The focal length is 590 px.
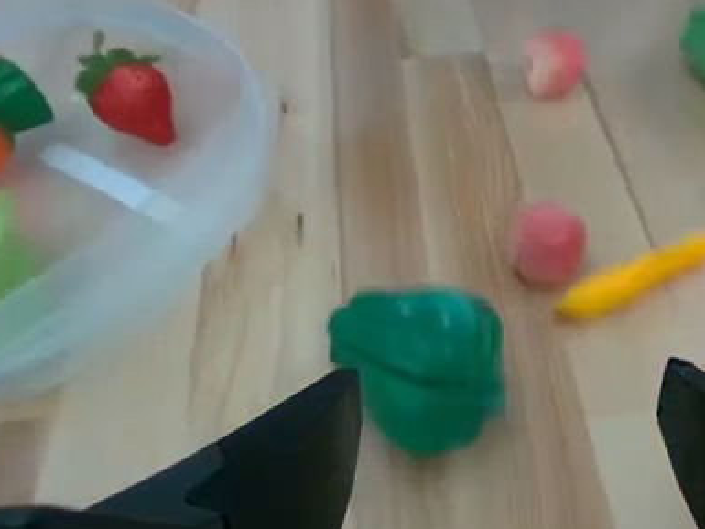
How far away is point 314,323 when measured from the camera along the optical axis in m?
0.22

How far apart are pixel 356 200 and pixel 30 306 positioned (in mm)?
121

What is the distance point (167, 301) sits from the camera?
234 millimetres

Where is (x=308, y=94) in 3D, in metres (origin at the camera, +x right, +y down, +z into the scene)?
(-0.020, -0.082, 0.297)

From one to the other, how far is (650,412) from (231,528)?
0.16 metres

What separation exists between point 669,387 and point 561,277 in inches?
4.52

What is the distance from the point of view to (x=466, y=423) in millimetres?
164

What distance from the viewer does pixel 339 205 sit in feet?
0.82

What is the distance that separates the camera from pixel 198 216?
0.648 ft

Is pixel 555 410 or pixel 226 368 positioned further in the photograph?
pixel 226 368

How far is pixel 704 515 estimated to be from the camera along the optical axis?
82 mm

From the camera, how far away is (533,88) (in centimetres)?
27.5

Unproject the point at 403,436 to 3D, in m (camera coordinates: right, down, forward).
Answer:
(0.015, 0.049, 0.167)

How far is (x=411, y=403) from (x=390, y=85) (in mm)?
183

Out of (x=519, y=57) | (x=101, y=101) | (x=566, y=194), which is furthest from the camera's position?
(x=519, y=57)

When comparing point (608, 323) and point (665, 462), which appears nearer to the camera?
point (665, 462)

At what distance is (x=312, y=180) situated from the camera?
0.858ft

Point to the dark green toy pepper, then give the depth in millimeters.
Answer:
(416, 365), 159 millimeters
